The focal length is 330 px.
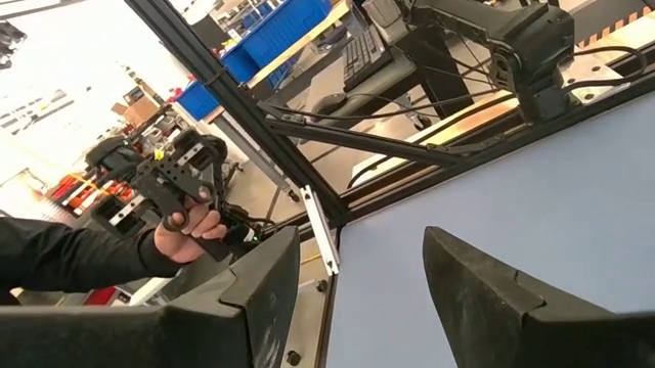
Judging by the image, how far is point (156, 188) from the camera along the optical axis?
366 mm

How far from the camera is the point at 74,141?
353.5cm

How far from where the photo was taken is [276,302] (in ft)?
0.27

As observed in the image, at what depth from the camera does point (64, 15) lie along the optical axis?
3184mm

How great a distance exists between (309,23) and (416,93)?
4.535 feet

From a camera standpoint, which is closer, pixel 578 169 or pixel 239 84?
pixel 578 169

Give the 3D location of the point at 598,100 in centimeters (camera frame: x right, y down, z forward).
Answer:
(33.8, -10.8, 41.4)

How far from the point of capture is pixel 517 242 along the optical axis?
0.37m

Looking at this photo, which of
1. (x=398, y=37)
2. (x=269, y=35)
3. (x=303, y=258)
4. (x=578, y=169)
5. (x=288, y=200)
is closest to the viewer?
(x=578, y=169)

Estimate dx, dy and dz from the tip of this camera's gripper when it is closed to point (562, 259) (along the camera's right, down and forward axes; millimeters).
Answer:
(219, 54, 216)

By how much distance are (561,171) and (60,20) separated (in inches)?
171.21

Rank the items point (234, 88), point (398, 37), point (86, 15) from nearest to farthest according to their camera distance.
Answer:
point (234, 88) < point (398, 37) < point (86, 15)

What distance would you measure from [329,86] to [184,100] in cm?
146.2

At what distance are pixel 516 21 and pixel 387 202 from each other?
1.016 feet

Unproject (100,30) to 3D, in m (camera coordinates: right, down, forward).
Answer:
(-2.328, -1.574, 3.293)

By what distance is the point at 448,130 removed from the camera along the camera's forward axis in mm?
586

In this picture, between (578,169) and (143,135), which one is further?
(143,135)

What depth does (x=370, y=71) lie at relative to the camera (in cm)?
89.5

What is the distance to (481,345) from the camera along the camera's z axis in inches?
2.90

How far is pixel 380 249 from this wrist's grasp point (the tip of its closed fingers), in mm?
400

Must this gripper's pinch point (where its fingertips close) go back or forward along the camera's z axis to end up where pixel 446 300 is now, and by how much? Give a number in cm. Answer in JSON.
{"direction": "back", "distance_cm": 1.9}

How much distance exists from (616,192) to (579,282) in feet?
0.37

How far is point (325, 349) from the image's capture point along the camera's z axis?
1.401 ft

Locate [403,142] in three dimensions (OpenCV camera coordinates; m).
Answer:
(0.109, -0.066, 0.500)

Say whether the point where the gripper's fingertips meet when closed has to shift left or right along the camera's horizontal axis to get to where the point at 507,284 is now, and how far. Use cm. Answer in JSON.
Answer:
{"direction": "right", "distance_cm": 2.5}

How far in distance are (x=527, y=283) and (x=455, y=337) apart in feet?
0.09
